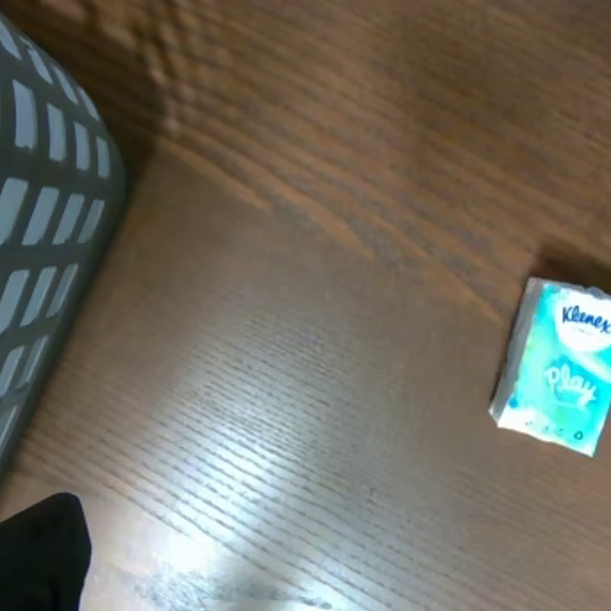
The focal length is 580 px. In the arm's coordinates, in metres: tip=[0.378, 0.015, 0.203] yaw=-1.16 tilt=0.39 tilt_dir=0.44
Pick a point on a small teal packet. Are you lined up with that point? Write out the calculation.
Small teal packet: pixel (576, 327)
Going straight down, the gripper lands at: (362, 358)
Gap right in the picture ~ 0.101 m
Gap up in the picture ~ 0.021 m
Picture right, in the arm's axes = (cos(yaw), sin(yaw)) = (cos(-1.16), sin(-1.16)) = (0.399, -0.917)
Picture up, in the arm's axes = (-sin(yaw), cos(yaw)) = (0.917, 0.399)
Move = gap right * picture right + gap up * picture up = 0.101 * (0.399, -0.917) + 0.021 * (0.917, 0.399) = (0.060, -0.084) m
New position = tip + move = (0.378, 0.015) + (0.060, -0.084) = (0.438, -0.069) m
Length of the move = sqrt(0.060**2 + (-0.084)**2) = 0.103 m
Lined up (within 0.02 m)? 0.103 >= 0.02, so no
